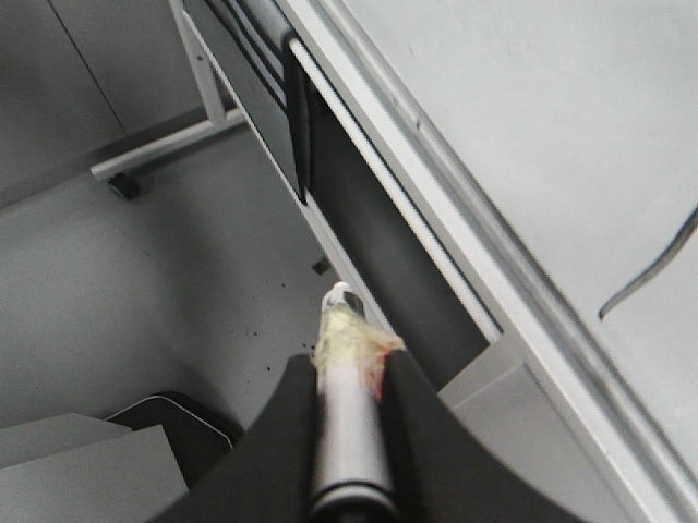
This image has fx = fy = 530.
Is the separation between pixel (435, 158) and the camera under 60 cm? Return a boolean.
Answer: True
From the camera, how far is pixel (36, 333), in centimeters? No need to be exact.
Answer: 109
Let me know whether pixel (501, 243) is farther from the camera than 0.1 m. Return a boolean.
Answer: True
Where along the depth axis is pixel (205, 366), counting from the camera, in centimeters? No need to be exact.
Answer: 108
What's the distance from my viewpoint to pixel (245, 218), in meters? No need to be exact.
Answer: 1.22
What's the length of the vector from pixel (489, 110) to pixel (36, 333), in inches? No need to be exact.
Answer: 44
